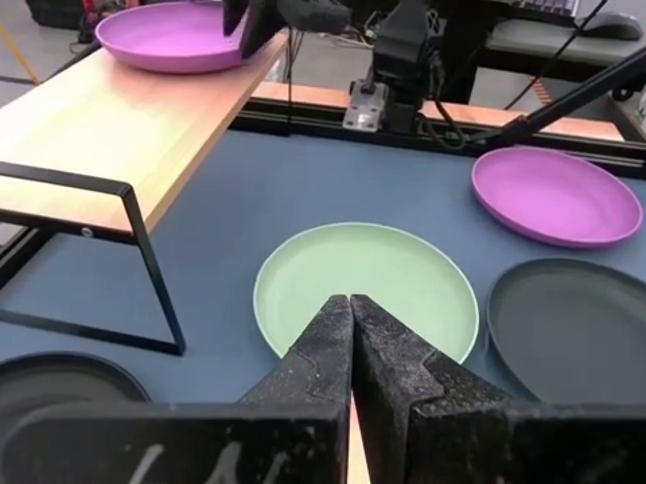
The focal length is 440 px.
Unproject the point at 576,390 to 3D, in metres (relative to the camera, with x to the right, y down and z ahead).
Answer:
(0.203, 0.119, 0.351)

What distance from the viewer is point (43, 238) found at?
45.6 centimetres

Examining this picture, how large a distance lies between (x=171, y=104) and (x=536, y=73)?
0.733 metres

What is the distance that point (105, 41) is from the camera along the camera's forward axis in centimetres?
44.4

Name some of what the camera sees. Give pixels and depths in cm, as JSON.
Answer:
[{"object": "shelf", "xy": [106, 128], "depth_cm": 35.4}]

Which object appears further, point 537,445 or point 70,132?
point 70,132

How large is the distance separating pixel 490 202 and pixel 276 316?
0.311 metres

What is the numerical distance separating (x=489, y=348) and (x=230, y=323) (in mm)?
230

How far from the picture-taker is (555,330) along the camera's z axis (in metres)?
0.396

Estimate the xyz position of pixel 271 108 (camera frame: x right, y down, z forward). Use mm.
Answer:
(-81, -208, 677)

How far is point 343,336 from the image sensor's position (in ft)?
0.266

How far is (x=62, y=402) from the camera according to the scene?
32.2 cm

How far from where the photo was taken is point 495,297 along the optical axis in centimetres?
40.8

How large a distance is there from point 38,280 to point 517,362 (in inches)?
17.81

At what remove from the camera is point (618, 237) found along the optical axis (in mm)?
475

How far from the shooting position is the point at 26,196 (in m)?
0.282

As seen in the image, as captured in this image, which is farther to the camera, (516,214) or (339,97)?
(339,97)

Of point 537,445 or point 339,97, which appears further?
point 339,97
